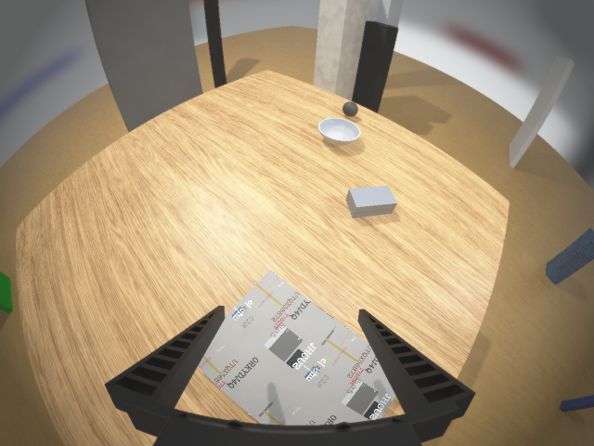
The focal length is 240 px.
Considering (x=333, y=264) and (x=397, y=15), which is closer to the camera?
(x=333, y=264)

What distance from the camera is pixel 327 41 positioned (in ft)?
3.46

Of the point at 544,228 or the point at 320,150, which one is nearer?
the point at 320,150

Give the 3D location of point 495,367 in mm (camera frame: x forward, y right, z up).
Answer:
(677, 923, -673)

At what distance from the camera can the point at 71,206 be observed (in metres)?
0.36

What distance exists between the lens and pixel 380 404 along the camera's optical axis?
0.626 feet

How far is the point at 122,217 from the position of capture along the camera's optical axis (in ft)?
1.15

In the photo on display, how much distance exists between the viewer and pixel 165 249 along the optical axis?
32.2cm

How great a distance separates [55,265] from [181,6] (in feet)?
4.13

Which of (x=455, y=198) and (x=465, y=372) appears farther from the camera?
(x=465, y=372)

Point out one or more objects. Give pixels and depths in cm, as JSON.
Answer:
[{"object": "ball", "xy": [350, 109], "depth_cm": 52.0}, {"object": "book", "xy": [294, 361], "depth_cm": 22.0}, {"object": "block", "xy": [370, 201], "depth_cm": 35.3}, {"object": "bowl", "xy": [339, 131], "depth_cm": 49.8}]

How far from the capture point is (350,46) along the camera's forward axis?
3.535ft

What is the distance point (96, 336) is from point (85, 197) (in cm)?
31.9

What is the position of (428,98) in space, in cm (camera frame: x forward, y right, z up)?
(212.1, 147.5, 139.2)

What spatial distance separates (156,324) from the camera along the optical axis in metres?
0.26

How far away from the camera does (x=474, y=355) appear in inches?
28.64

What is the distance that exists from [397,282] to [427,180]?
246 mm

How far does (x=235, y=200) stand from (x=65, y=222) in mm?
402
